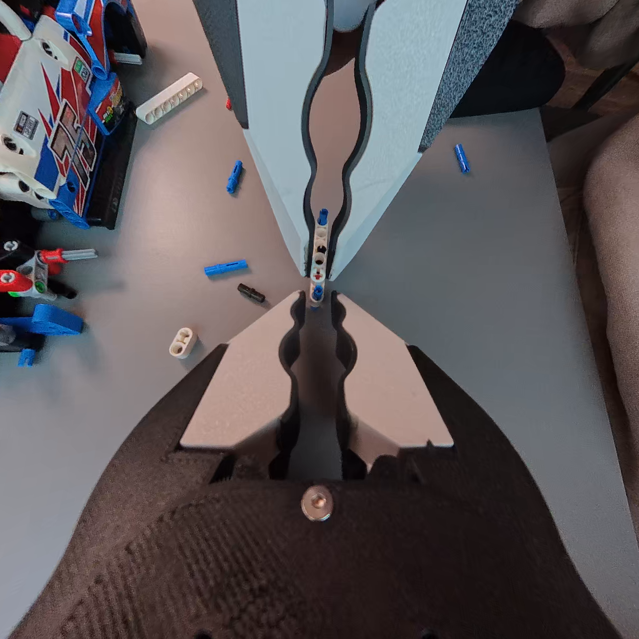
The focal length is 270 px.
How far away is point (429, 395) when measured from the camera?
0.252ft

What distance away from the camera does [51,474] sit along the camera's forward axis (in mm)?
120

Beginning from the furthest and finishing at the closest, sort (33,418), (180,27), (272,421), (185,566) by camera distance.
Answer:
(180,27), (33,418), (272,421), (185,566)

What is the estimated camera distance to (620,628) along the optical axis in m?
0.13

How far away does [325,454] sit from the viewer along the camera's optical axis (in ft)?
0.45

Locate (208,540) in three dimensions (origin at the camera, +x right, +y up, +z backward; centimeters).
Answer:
(-1.9, -3.7, -4.5)

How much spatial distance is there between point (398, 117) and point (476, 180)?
156mm

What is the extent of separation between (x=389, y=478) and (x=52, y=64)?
0.24 m

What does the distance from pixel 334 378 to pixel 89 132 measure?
202mm

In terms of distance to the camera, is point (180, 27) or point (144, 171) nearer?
point (144, 171)

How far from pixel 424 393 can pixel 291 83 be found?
103mm

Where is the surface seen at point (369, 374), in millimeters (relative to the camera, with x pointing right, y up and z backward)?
(16, -17, -83)

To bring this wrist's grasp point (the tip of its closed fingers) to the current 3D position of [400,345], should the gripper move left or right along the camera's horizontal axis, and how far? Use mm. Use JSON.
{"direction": "right", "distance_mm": 29}

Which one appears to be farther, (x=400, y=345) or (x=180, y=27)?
(x=180, y=27)

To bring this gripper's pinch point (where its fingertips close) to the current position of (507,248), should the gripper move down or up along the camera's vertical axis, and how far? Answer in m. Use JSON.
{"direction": "up", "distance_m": 0.036}

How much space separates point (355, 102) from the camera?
0.22 m

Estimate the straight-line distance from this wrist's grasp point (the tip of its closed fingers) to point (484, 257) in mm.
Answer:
122

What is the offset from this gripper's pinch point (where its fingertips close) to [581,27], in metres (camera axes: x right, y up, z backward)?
(0.218, 0.229, -0.070)

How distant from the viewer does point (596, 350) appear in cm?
17.2

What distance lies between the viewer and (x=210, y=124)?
0.19m

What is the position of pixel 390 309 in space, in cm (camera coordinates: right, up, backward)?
(4.4, 0.6, -16.6)

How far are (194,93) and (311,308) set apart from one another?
189 mm

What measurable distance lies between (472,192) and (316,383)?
7.24 inches

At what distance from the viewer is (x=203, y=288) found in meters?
0.16

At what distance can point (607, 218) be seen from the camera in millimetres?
167

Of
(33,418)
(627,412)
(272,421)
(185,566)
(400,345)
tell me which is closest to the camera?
(185,566)
